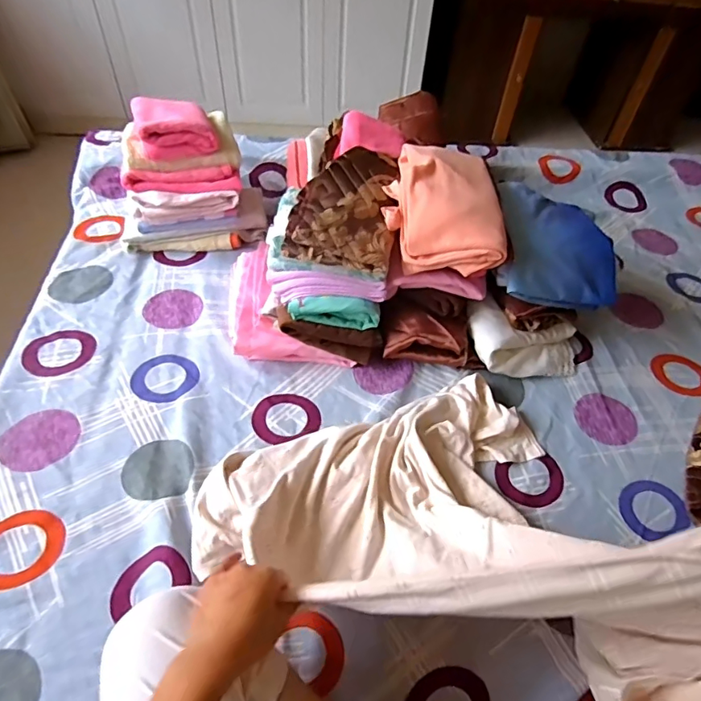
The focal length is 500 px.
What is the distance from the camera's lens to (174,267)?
2.945ft

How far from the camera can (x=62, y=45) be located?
5.336ft

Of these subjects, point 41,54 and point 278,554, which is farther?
point 41,54

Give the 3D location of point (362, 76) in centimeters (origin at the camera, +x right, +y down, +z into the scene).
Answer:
(4.2, -91.5, 173.1)

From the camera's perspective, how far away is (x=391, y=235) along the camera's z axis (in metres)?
0.701

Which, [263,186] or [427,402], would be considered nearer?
[427,402]

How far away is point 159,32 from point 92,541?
1.615 meters

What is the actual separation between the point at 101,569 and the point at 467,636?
0.413 meters

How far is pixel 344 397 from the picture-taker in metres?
0.738

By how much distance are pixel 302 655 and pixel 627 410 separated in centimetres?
57.2

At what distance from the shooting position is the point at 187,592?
0.424 meters

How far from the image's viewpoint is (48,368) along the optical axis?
746mm

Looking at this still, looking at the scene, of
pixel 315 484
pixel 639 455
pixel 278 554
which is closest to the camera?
pixel 278 554

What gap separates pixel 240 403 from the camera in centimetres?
72.3

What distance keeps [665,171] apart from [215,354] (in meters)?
1.065

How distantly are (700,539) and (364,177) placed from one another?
0.606 meters

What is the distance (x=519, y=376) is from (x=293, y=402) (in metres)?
0.349

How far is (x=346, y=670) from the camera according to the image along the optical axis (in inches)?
20.24

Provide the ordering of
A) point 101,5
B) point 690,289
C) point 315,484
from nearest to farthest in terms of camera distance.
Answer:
1. point 315,484
2. point 690,289
3. point 101,5

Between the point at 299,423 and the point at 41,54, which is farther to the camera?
the point at 41,54

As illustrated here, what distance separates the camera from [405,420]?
683mm

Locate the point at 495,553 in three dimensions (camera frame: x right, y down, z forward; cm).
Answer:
(15.0, 21.1, 50.7)

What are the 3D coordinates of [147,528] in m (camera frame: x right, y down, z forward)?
(-0.235, 0.207, 0.583)
